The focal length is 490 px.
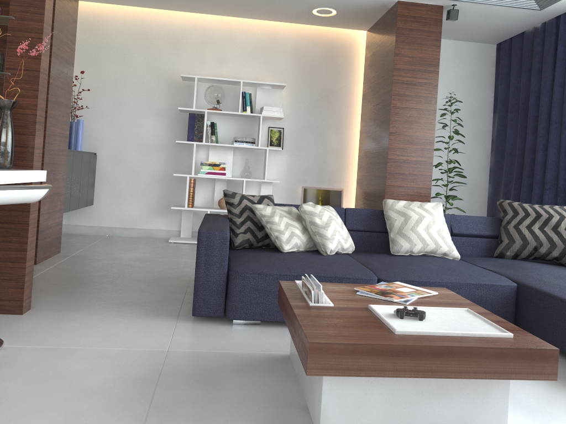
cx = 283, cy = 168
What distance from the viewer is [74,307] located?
2.74 metres

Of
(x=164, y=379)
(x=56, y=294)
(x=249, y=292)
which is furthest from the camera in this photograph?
(x=56, y=294)

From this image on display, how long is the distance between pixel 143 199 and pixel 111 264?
5.38 feet

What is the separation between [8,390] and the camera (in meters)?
1.73

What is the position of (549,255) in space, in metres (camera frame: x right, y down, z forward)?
(1.88, 0.62, 3.44)

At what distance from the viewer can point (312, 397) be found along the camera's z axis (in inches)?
66.2

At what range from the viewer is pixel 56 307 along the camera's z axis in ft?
8.90

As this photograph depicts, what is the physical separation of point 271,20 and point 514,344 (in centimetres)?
466

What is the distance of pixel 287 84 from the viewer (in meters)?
5.70

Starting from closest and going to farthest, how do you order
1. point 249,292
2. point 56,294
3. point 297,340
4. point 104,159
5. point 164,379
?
1. point 297,340
2. point 164,379
3. point 249,292
4. point 56,294
5. point 104,159

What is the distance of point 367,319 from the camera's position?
5.62 ft

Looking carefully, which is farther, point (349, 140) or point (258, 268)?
point (349, 140)

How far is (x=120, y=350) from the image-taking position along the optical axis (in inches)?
84.9

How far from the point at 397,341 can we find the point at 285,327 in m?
1.24

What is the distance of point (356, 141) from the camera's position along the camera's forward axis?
19.0 ft

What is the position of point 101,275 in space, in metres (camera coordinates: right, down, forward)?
(-1.32, 0.78, 3.55)

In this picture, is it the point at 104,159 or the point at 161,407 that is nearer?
the point at 161,407

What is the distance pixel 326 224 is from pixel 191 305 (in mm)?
1000

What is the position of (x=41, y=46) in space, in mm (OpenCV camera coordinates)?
(-1269, -643, 2562)

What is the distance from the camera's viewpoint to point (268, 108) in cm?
540

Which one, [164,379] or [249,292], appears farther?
[249,292]

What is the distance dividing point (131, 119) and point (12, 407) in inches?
165

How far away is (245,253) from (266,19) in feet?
10.8
